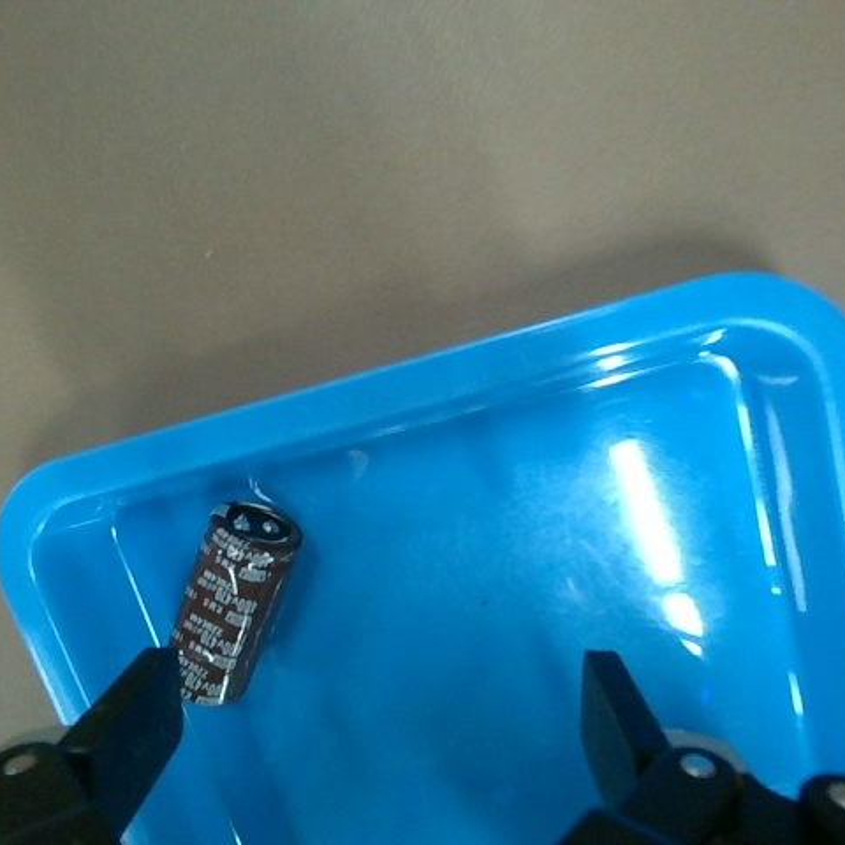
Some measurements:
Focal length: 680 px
pre-approach end effector alignment for the dark cylindrical capacitor @ column 249, row 550:
4.3 cm to the left, 2.2 cm up
TCP to the dark cylindrical capacitor @ column 249, row 550 along tool axis:
4.3 cm
distance from camera to the tray @ column 648, row 476:
21.6 cm
up-down alignment to the tray @ column 648, row 476, tool frame:
4.3 cm up
